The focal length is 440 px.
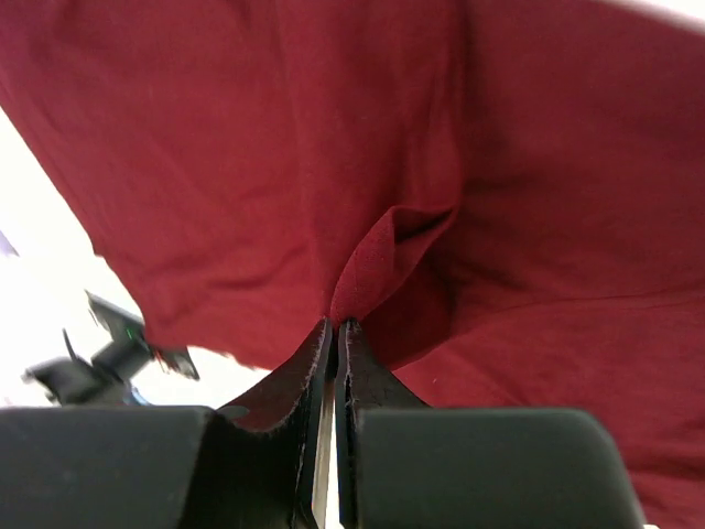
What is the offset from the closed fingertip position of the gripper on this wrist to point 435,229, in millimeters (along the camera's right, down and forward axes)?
(46, -38, 70)

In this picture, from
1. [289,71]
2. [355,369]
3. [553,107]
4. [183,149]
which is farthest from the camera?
[183,149]

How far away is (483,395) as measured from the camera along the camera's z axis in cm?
31.0

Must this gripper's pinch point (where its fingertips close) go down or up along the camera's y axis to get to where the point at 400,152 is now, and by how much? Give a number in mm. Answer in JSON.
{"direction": "up", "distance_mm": 74}

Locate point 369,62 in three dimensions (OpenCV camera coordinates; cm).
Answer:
(0.6, -8.9, 18.8)

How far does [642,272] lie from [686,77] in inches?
3.36

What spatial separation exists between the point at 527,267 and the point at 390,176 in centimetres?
8.5

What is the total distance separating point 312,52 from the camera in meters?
0.192

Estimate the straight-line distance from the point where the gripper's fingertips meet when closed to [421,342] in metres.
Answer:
0.102

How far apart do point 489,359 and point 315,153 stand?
6.80 inches

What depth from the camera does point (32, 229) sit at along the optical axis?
0.587m

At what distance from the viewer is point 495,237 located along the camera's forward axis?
223 millimetres

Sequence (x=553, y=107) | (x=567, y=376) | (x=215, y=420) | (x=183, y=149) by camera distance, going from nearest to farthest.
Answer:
(x=215, y=420)
(x=553, y=107)
(x=567, y=376)
(x=183, y=149)

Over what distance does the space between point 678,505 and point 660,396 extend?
97mm

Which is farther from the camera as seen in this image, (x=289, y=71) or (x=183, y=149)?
(x=183, y=149)

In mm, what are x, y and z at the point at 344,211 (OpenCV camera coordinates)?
(-5, -29, 225)

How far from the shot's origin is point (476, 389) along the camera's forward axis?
0.311m

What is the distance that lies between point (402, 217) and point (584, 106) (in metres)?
0.087

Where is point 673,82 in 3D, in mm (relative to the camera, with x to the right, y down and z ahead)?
(110, -64, 149)

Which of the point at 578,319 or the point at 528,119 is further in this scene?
the point at 578,319

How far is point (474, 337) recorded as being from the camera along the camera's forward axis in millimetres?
277

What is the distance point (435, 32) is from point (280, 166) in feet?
0.425

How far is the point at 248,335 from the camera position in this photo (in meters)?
0.450

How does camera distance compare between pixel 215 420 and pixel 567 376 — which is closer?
pixel 215 420

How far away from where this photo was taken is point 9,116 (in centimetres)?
41.6

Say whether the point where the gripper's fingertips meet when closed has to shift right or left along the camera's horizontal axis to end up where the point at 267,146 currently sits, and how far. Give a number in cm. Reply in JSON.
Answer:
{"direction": "left", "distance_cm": 4.8}

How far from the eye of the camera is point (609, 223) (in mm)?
190
